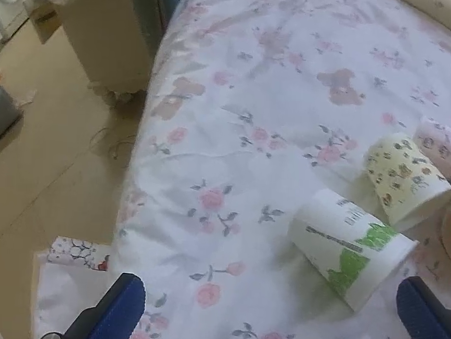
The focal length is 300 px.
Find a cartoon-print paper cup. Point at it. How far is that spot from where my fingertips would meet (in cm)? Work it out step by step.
Where the fingertips would meet: pixel (269, 269), depth: about 13.1 cm
Cartoon-print paper cup: pixel (354, 251), depth: about 18.6 cm
Ahead = object depth - fingertip depth = 18.6 - 13.1 = 5.5 cm
Right of the fingertips: about 5.6 cm
Down from the fingertips: about 0.4 cm
Straight-line distance = sqrt(ahead^2 + right^2 + down^2) = sqrt(5.5^2 + 5.6^2 + 0.4^2) = 7.9 cm
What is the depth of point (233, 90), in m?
0.322
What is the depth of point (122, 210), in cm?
25.0
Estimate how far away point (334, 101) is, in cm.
33.5
